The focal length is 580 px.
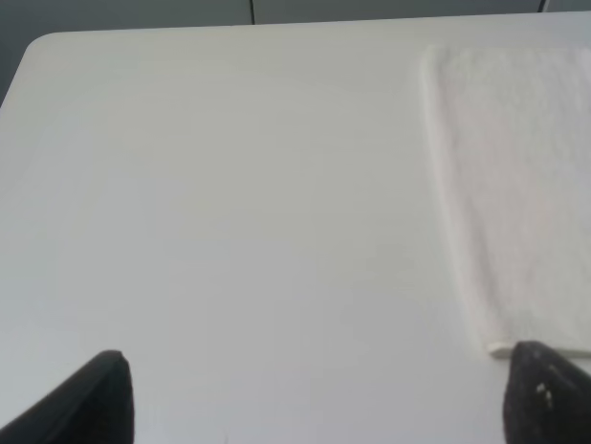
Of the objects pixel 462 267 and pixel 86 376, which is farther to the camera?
pixel 462 267

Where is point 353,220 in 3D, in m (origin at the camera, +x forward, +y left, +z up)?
(0.462, -0.046, 0.001)

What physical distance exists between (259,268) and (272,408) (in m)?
0.107

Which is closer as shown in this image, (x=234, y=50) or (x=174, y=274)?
(x=174, y=274)

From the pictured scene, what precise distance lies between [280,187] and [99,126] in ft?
0.578

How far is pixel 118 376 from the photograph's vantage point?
0.112 meters

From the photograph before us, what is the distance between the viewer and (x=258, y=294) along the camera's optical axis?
415 mm

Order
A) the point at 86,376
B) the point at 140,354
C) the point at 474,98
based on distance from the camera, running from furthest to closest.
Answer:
the point at 474,98 > the point at 140,354 > the point at 86,376

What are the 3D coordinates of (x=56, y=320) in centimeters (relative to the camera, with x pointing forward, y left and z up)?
(40.0, 16.3, -6.7)

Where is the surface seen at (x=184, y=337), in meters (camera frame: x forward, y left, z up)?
(0.392, 0.075, -0.078)

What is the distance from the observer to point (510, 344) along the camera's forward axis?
1.239 ft

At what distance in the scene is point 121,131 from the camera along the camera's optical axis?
1.703 feet

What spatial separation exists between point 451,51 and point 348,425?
1.289 feet

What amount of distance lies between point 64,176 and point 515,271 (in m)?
0.363

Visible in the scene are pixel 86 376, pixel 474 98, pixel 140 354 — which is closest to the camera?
pixel 86 376

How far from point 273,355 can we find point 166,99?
0.282 meters

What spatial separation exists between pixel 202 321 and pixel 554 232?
0.269 meters

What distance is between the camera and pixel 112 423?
109 millimetres

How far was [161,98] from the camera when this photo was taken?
1.802 ft

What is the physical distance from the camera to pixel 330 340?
393 millimetres

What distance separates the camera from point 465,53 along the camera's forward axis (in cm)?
57.9

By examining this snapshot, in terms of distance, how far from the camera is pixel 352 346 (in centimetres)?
39.0
